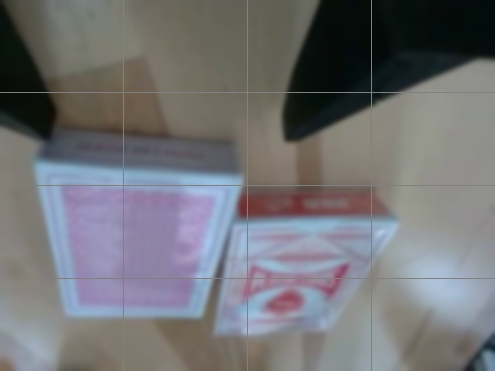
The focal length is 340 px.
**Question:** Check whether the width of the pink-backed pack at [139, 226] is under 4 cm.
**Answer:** no

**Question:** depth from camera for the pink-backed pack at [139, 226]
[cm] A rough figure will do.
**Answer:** ~12 cm

